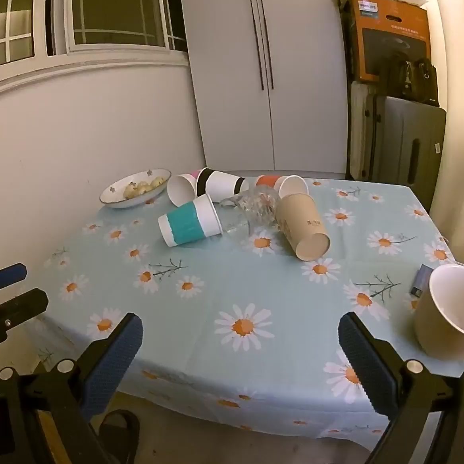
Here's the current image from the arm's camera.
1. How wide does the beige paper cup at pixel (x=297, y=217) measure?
5.5 cm
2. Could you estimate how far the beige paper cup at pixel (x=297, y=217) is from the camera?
32.7 cm
